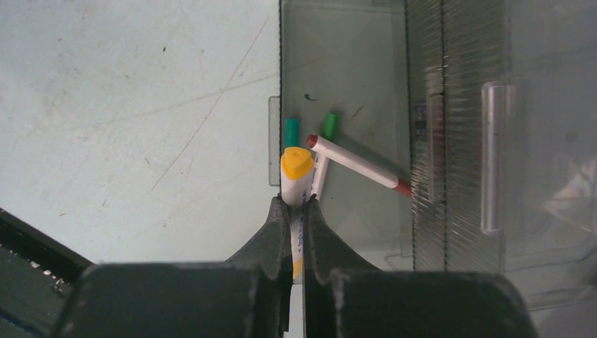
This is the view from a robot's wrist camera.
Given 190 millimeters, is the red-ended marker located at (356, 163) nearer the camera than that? no
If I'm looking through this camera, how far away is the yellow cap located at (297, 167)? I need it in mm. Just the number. 113
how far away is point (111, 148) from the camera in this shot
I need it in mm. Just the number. 274
